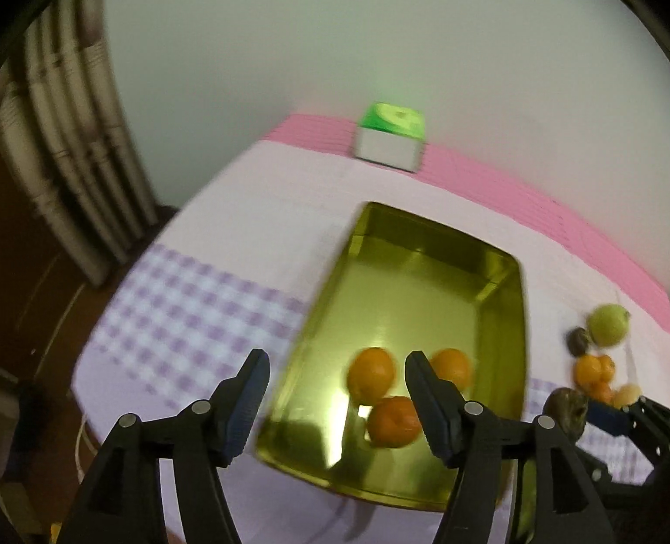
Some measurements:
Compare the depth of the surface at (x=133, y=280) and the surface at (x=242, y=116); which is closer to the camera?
The surface at (x=133, y=280).
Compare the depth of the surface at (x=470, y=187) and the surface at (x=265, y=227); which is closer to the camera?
The surface at (x=265, y=227).
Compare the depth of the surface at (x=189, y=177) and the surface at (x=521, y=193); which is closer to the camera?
The surface at (x=521, y=193).
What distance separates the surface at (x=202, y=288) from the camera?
9.2 inches.
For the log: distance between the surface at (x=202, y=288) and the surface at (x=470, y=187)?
15.7 inches.
